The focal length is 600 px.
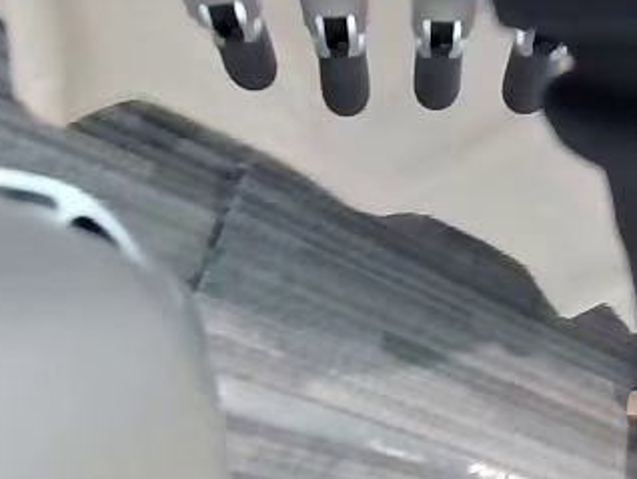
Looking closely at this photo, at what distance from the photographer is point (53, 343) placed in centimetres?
20.0

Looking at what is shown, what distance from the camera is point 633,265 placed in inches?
2.57

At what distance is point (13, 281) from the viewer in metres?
0.20

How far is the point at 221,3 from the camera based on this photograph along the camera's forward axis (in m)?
0.14

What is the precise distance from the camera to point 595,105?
0.06 m

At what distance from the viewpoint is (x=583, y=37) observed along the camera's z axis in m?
0.05

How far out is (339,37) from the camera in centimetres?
16.3
